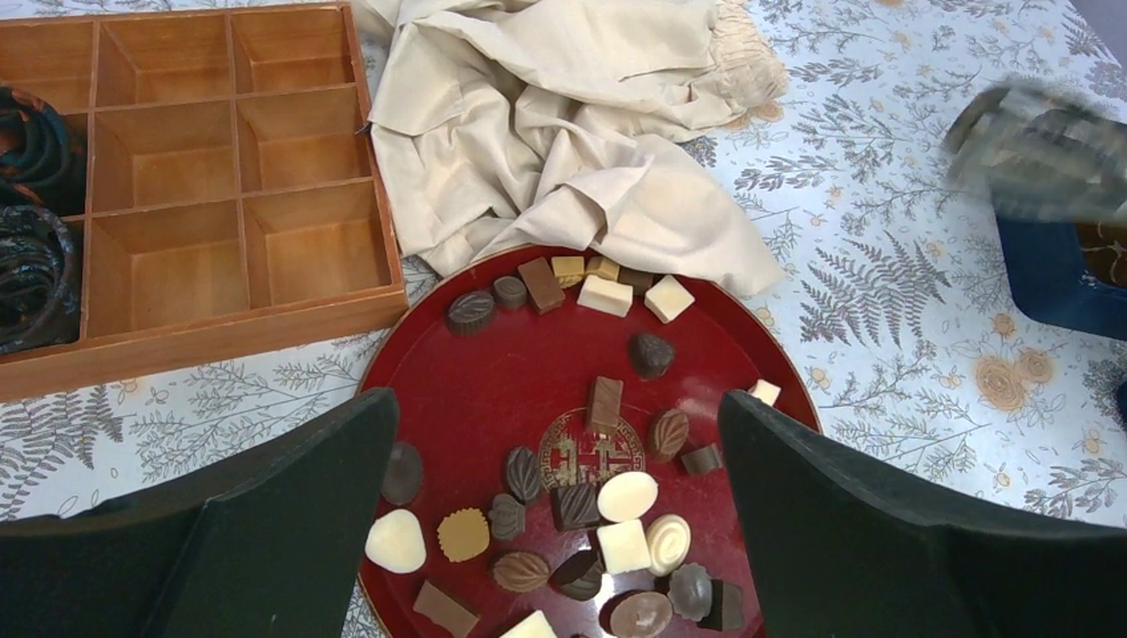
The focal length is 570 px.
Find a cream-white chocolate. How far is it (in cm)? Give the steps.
Pixel: (627, 495)
Edges: (597, 503), (656, 489)
Apparent span = √((656 - 597)² + (503 - 489)²) = 61 px
Physical span ≈ 3.8 cm
Depth = focal length × physical span / apparent span = 570 × 3.8 / 61 = 35.5 cm
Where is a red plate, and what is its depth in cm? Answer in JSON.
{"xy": [491, 386], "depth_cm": 37.5}
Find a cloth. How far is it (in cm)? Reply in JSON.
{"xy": [541, 96], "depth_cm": 42.9}
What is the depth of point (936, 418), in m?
0.420
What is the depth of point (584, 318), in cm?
40.4
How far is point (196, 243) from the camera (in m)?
0.382
